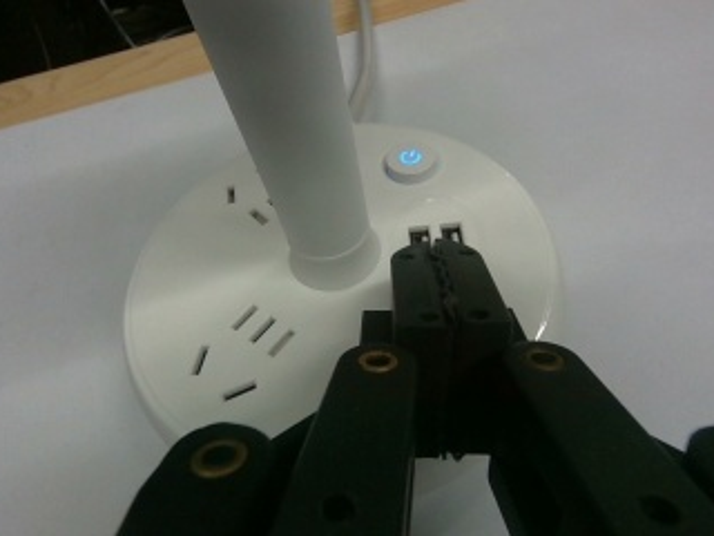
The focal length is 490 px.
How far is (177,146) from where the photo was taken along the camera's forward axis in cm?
22.5

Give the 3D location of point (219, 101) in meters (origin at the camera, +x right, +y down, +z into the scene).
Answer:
(-0.067, -0.082, 0.242)

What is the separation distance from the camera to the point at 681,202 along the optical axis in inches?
6.39

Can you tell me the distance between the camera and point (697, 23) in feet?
0.734

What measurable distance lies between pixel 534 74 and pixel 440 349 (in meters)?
0.188

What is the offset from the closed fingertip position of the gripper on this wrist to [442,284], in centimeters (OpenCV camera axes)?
(0.0, -0.4, -2.3)

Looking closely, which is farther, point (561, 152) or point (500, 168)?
point (561, 152)

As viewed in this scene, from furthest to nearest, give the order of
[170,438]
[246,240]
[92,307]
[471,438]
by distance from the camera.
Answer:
1. [92,307]
2. [246,240]
3. [170,438]
4. [471,438]

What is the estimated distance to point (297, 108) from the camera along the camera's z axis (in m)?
0.087

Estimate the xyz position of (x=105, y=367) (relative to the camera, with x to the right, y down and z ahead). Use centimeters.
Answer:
(-8.0, 3.2, 16.0)

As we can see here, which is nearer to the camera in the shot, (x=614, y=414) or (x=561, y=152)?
(x=614, y=414)

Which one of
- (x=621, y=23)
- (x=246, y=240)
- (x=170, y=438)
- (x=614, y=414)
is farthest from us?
(x=621, y=23)

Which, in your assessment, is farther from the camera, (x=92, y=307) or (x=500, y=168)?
(x=92, y=307)

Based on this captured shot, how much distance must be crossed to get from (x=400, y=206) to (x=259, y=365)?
0.059m

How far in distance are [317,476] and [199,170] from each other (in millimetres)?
183

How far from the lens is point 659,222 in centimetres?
15.9

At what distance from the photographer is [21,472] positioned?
0.467 ft

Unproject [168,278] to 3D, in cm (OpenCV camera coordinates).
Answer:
(-5.1, 0.3, 13.5)

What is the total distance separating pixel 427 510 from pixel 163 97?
0.230m

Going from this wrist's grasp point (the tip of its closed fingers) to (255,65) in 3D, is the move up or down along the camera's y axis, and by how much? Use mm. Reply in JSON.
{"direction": "up", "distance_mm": 41}

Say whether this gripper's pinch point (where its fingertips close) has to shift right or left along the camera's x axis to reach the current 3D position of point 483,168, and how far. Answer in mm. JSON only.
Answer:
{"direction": "right", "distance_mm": 22}

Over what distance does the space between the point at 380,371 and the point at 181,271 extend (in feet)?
0.276

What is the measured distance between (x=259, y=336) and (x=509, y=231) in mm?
71

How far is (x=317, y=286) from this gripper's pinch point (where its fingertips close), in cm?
2.9

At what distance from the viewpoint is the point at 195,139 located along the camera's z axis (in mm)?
226

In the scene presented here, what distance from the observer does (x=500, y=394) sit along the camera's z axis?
74 mm

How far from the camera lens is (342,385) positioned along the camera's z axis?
0.068m
